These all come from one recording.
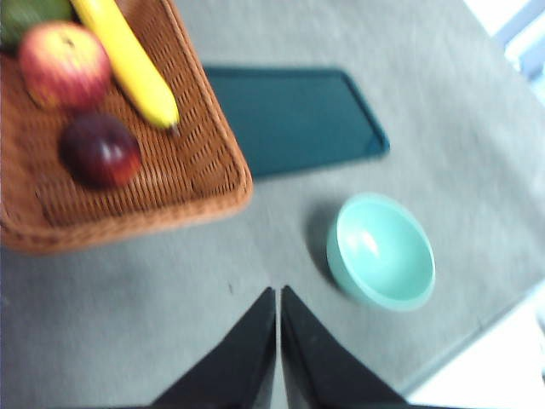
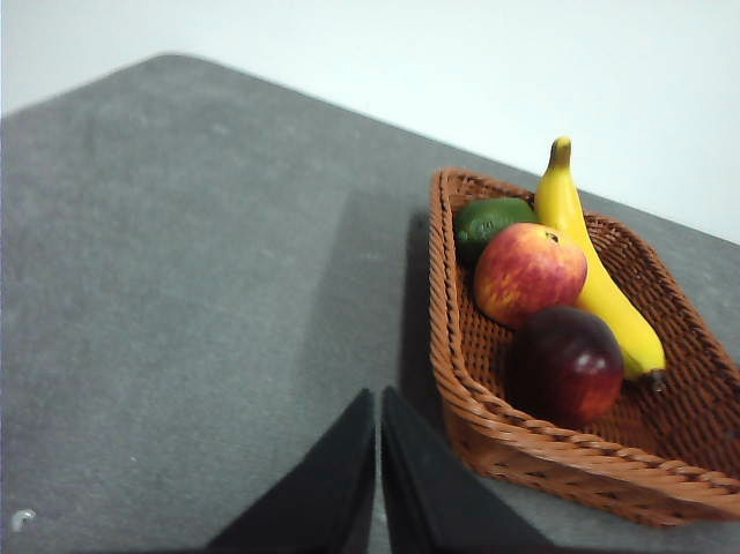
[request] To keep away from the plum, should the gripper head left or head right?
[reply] Left
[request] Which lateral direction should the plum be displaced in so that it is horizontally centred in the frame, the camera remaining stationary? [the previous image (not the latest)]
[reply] Right
